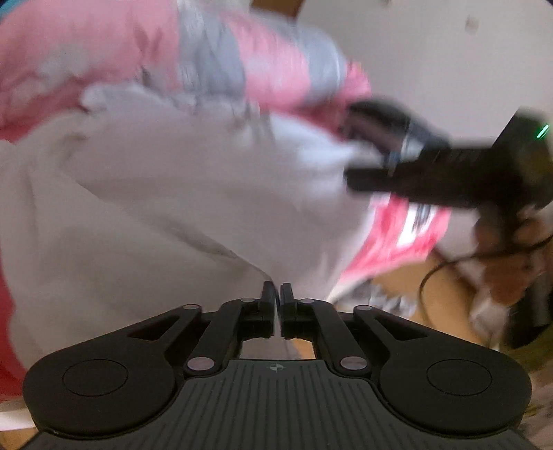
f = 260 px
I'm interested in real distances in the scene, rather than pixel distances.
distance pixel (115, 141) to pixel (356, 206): 14 inches
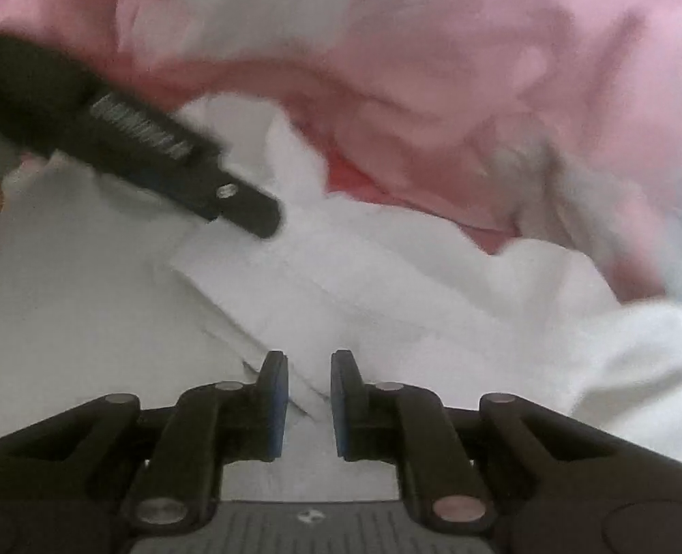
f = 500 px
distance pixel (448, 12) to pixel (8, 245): 9 inches
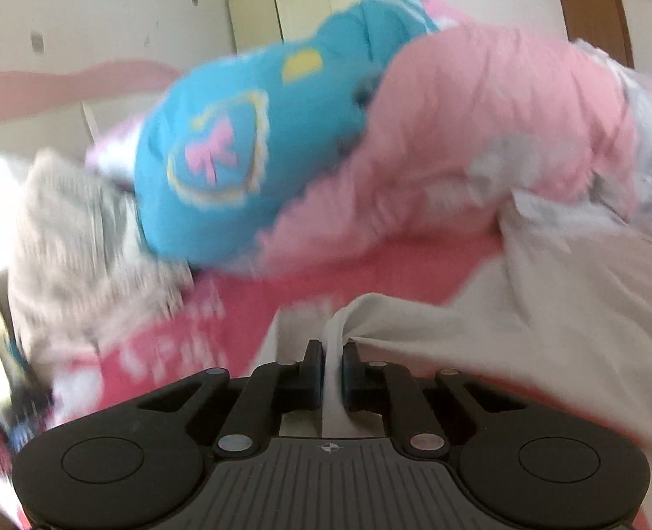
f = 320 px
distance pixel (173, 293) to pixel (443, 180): 14 inches
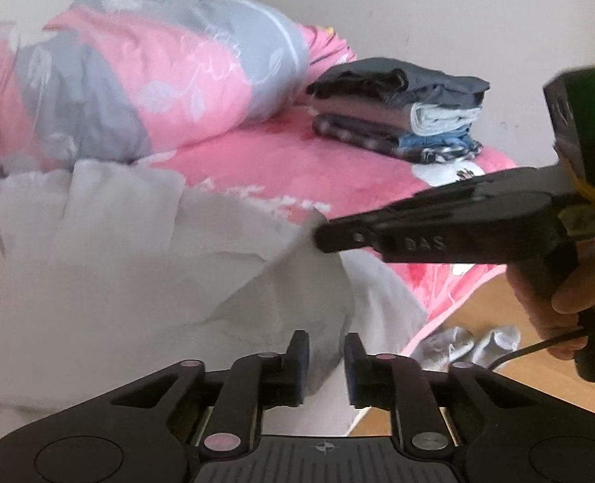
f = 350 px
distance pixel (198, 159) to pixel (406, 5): 50 inches
